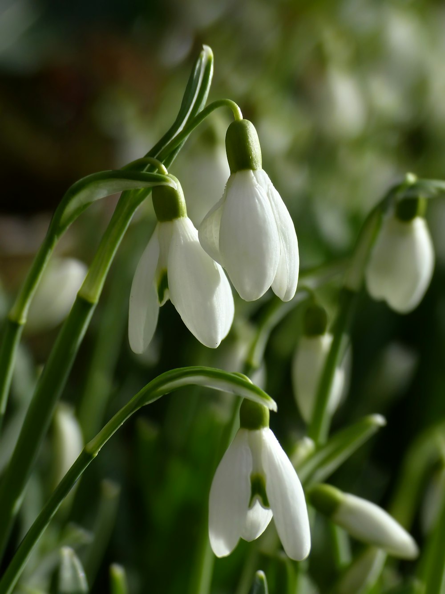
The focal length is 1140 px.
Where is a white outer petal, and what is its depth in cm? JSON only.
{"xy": [285, 242], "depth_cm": 18.4}
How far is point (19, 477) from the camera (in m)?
0.198
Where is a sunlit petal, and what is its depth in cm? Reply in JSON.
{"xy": [248, 236], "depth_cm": 17.6}
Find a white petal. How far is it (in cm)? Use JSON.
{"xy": [286, 499], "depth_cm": 18.0}
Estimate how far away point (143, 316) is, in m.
0.184
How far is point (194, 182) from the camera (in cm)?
25.4
